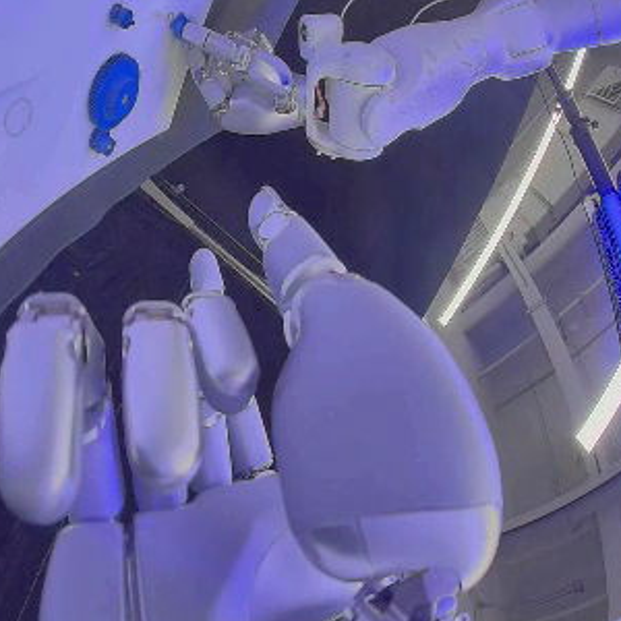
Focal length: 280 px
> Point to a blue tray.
No blue tray in view, so I can't say.
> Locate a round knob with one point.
x=114, y=92
